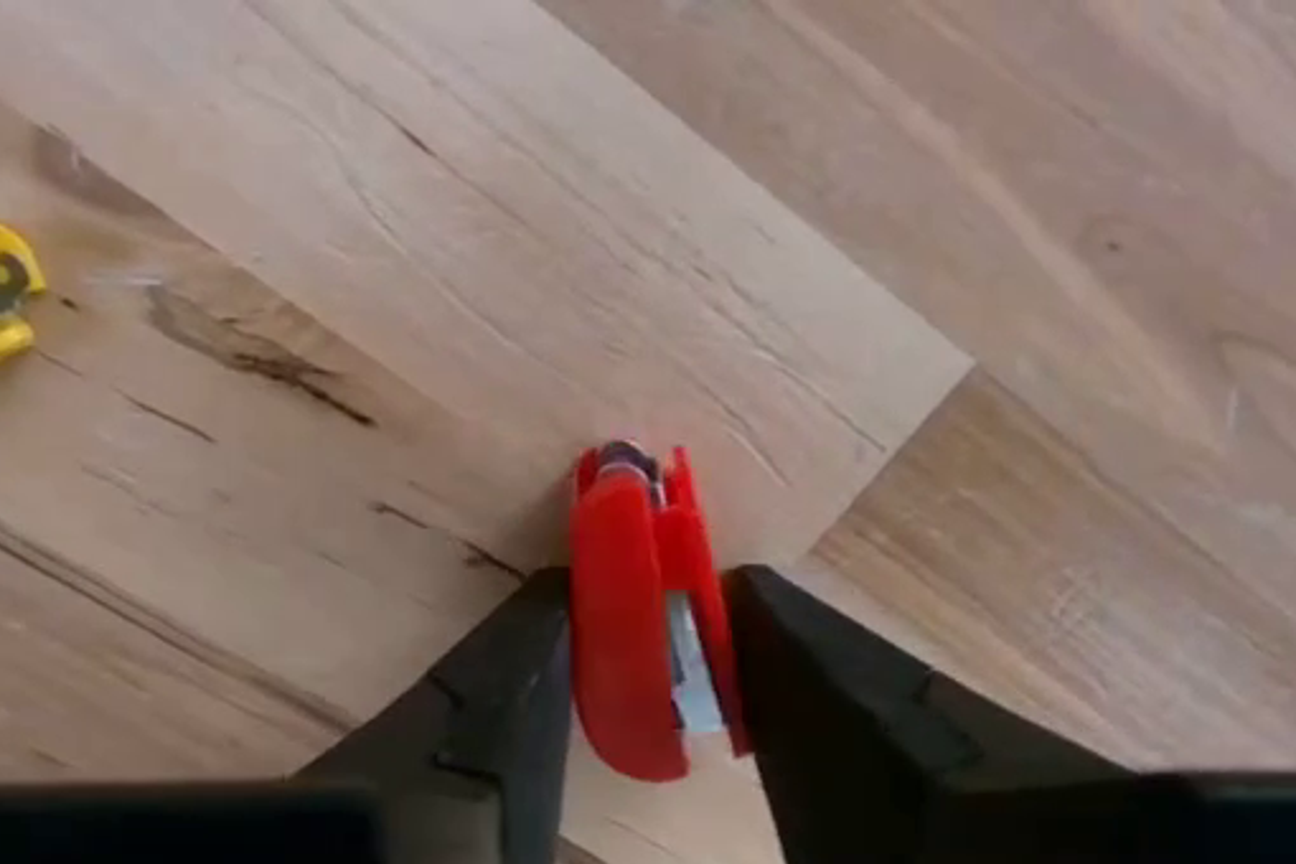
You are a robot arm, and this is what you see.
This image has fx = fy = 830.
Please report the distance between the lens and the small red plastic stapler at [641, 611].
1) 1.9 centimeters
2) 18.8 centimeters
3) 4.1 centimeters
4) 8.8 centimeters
4) 8.8 centimeters
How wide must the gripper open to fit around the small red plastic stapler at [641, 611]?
1.7 centimeters.
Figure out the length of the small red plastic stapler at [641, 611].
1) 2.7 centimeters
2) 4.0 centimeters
2) 4.0 centimeters
